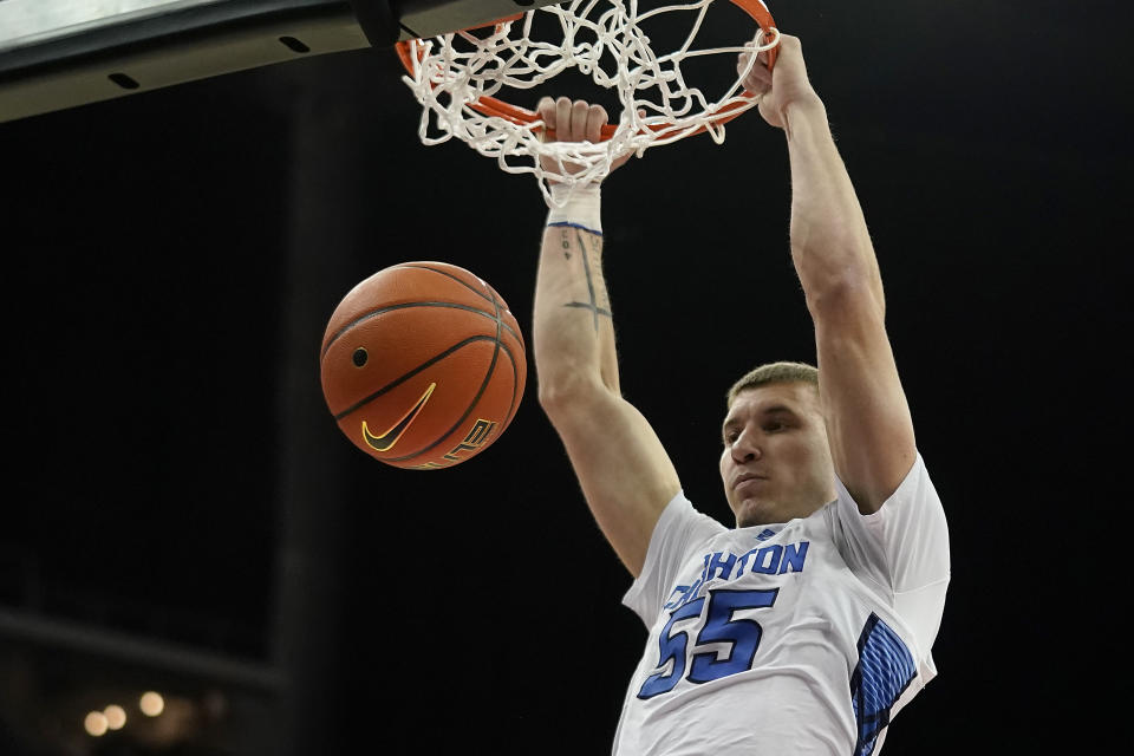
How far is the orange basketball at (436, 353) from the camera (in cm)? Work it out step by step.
Edge pixels: (423, 262), (423, 469)
Actual span ≈ 22.9 cm
Span in the image = 469 - 262 = 207 px
Focal length ≈ 4190 px
Depth = focal length × actual span / span in the image = 4190 × 22.9 / 207 = 463.5 cm
